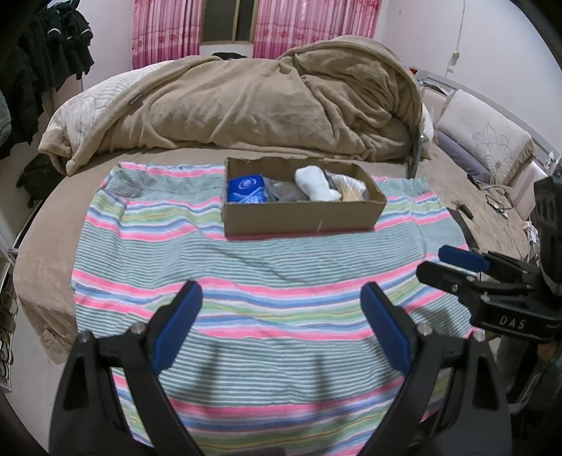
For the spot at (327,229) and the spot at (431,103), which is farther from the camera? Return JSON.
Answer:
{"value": "spot at (431,103)"}
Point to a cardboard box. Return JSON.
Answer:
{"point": [302, 217]}
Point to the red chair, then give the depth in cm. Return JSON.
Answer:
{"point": null, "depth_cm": null}
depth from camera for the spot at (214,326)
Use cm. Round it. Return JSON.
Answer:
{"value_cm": 19}
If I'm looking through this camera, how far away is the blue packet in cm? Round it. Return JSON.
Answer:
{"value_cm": 31}
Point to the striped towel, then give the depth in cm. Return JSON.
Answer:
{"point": [267, 266], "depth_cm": 28}
